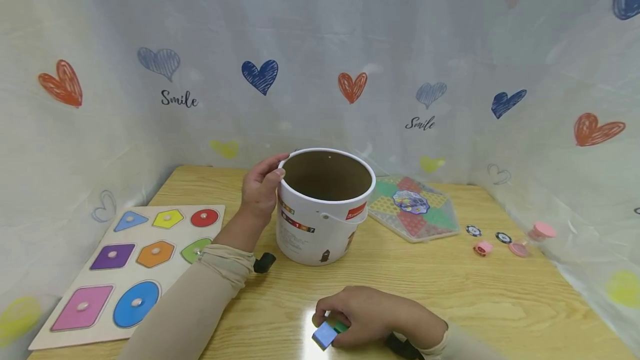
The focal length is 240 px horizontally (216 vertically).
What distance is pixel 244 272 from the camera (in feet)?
1.234

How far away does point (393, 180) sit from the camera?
29.68 inches

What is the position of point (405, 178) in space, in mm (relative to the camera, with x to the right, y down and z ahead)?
(269, -2, 771)

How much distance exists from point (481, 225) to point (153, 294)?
785 millimetres

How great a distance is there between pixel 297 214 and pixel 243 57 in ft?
1.266

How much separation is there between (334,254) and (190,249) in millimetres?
297

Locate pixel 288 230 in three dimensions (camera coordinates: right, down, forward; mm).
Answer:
(-66, 107, 449)

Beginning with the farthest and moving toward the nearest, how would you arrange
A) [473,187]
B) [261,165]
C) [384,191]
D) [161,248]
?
[473,187], [384,191], [161,248], [261,165]

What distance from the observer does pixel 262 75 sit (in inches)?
20.67

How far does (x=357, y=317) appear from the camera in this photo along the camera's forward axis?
360 millimetres

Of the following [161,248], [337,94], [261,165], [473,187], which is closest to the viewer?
[261,165]

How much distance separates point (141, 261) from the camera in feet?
1.499

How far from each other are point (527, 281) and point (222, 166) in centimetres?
83.9

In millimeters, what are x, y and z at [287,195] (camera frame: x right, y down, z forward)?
(-58, 29, 388)

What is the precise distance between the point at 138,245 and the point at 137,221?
0.078m

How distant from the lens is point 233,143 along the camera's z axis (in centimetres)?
66.5

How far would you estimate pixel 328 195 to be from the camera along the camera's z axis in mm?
588

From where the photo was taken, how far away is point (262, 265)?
42.8 cm

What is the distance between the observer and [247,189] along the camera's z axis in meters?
0.410

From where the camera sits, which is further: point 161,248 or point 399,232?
point 399,232

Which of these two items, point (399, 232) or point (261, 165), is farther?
point (399, 232)

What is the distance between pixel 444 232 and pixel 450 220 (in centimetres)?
5.6

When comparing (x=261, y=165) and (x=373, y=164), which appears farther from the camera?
(x=373, y=164)
